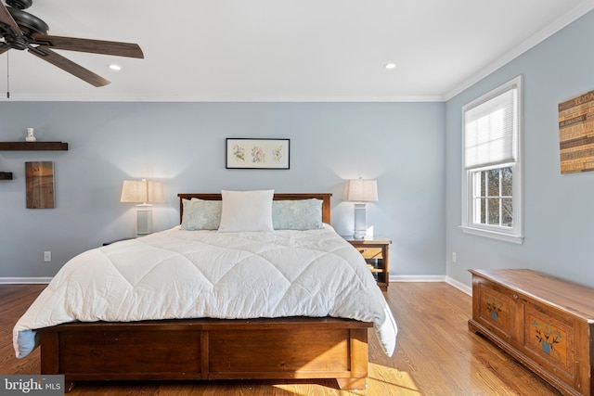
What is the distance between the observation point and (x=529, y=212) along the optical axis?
2.49 m

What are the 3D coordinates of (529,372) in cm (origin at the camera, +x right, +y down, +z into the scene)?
(148, 111, 186)

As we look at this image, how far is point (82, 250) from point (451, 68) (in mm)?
4867

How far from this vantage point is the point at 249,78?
3227 millimetres

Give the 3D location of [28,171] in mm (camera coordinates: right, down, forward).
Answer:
(-3442, -345, 3746)

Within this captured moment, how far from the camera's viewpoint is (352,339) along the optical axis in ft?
5.45

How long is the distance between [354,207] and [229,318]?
2.53m

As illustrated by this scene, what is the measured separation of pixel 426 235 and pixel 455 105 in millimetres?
1670

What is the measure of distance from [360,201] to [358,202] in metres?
0.13

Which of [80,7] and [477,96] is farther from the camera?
[477,96]

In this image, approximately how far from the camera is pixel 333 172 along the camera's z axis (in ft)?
12.7

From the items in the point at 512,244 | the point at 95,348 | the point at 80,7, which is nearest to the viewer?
the point at 95,348

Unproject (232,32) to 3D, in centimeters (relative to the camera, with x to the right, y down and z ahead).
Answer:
(-51, -132, 233)

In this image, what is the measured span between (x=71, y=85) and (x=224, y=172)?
1996 mm

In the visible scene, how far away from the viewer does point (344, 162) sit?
3.85 m

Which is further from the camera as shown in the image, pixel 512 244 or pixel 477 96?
pixel 477 96

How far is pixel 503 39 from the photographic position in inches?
96.1

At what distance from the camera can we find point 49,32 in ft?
7.48

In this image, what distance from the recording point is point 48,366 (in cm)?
167

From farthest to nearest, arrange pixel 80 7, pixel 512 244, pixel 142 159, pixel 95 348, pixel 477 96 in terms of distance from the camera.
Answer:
1. pixel 142 159
2. pixel 477 96
3. pixel 512 244
4. pixel 80 7
5. pixel 95 348

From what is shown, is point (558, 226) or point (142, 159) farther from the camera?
point (142, 159)

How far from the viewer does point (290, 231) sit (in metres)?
3.01

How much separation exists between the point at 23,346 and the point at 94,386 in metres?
0.45
